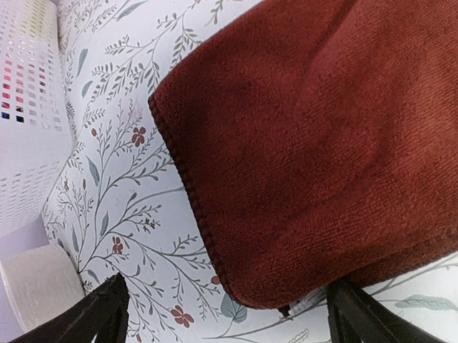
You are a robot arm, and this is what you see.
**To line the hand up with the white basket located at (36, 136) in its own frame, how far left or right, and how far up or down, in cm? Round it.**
Move the gripper 16 cm to the left and 4 cm up.

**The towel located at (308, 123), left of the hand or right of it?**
Looks like right.

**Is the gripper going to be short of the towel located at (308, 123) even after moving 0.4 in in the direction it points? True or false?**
true

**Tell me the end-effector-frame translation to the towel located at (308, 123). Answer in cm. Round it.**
Using the gripper's own axes, the move from the fingertips to the towel located at (308, 123) is 3 cm to the right, 7 cm up and 2 cm forward.

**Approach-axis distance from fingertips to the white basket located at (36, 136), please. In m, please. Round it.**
0.09 m ahead.

